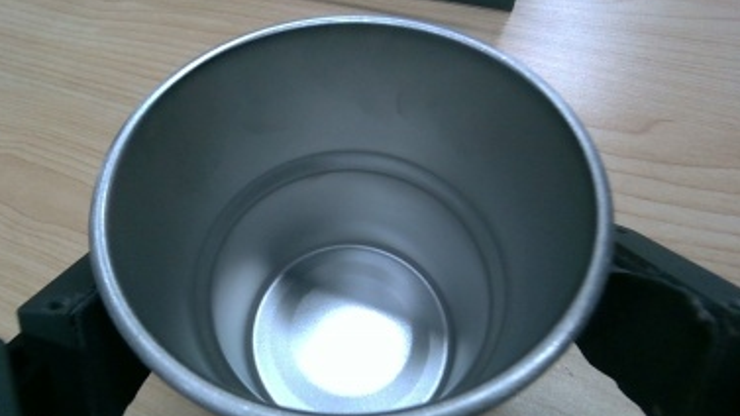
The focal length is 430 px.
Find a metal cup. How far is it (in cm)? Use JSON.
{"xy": [354, 203], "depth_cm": 10.9}
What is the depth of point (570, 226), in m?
0.067
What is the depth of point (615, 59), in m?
0.202
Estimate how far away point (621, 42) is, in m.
0.209
